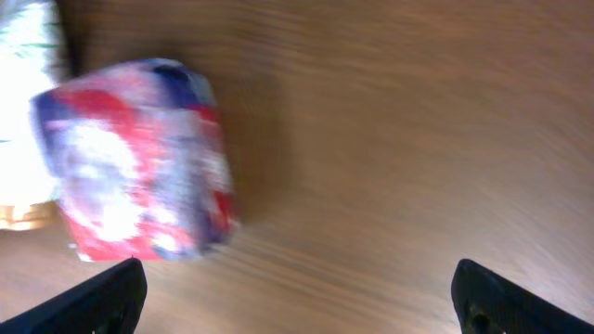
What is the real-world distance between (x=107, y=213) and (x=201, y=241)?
0.222 feet

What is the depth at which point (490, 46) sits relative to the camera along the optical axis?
16.4 cm

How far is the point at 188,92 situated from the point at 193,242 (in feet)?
0.329

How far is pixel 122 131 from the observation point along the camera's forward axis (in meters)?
0.186

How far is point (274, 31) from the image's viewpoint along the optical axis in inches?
7.85

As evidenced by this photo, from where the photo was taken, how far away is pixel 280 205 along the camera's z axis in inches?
9.15

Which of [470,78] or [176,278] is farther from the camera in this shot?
[176,278]

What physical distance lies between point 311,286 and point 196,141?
5.70 inches

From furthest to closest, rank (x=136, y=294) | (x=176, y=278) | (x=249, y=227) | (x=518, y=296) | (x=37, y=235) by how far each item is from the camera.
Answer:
(x=37, y=235), (x=176, y=278), (x=249, y=227), (x=136, y=294), (x=518, y=296)

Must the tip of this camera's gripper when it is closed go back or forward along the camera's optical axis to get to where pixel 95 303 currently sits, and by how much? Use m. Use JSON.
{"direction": "back", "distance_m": 0.022}

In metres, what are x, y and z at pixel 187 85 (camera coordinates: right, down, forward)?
(-0.071, -0.053, 0.199)

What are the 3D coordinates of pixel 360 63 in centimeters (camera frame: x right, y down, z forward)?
(4.1, -6.4, 18.8)

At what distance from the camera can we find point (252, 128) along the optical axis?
0.223 meters

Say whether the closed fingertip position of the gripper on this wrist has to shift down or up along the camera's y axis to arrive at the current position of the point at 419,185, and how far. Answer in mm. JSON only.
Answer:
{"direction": "up", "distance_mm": 22}

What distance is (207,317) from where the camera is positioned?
292 millimetres

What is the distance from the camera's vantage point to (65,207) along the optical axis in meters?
0.210

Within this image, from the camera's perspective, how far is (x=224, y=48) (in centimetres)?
21.4

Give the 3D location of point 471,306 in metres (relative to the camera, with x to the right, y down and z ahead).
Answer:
(0.050, 0.040, 0.084)

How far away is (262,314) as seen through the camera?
268 millimetres

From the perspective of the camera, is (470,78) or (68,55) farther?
(68,55)

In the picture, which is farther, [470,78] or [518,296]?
[470,78]

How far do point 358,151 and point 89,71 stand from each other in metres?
0.239

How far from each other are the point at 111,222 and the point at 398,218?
0.198 metres

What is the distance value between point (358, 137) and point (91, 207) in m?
0.188

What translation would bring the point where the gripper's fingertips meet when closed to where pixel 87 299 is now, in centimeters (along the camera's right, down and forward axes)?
(-4.9, -0.3, -2.4)

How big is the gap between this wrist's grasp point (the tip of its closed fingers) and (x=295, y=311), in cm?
18.3

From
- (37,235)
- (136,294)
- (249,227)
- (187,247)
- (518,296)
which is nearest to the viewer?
(518,296)
